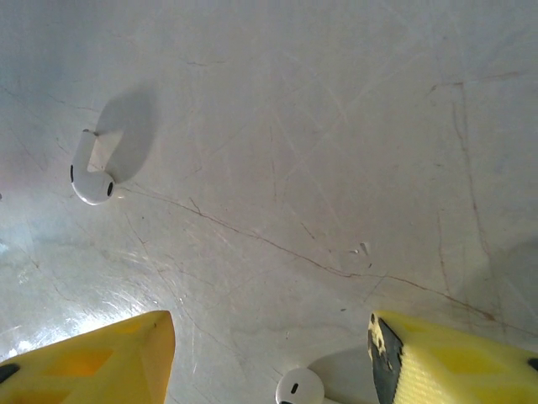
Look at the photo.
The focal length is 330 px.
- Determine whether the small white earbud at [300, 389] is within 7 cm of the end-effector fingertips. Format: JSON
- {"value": true}
